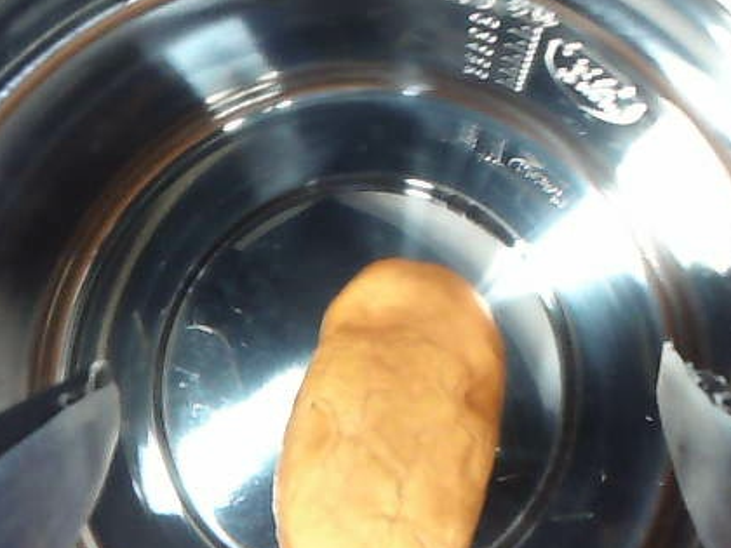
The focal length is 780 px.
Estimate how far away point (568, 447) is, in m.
0.244
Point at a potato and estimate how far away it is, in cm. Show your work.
Position in the image: (390, 435)
Opposite edges: (283, 445), (492, 471)
Apparent size = sqrt((492 - 283)^2 + (471 - 445)^2) = 211 px
Actual size ≈ 5.1 cm
Depth = focal length * actual size / apparent size = 780 * 5.1 / 211 = 18.9 cm
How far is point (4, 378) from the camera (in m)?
0.210
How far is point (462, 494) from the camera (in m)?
0.178
